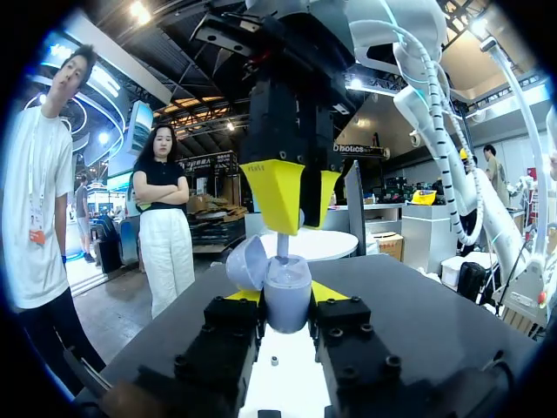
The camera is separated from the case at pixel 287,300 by 3.4 inches.
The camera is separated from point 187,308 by 12.8 inches.
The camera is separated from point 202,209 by 119.2 inches.
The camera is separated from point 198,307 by 13.3 inches.
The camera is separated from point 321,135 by 4.3 inches.
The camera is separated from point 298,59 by 2.8 inches.
